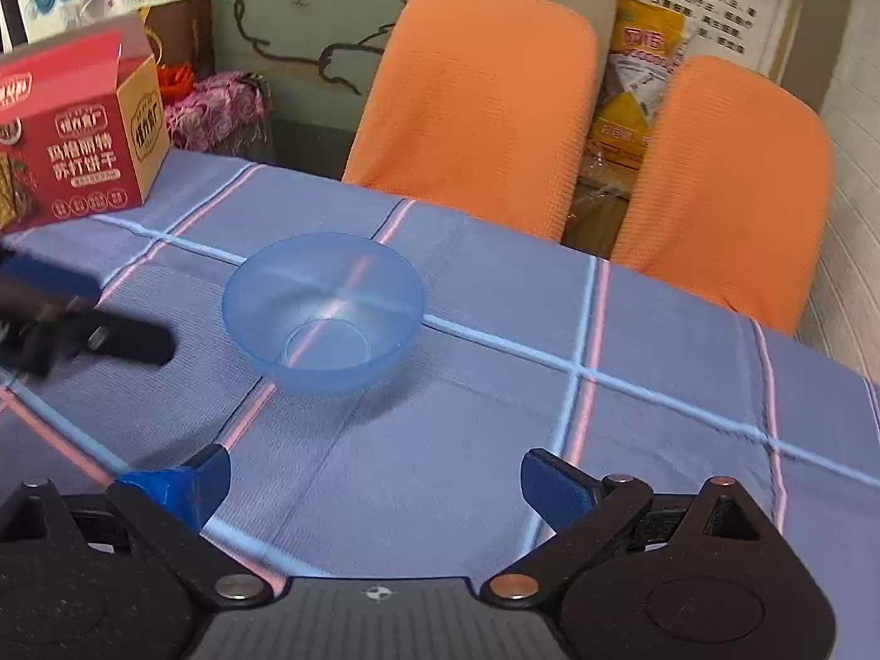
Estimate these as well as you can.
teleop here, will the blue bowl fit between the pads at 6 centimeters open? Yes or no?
No
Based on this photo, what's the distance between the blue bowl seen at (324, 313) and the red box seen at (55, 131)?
Approximately 27.8 centimeters
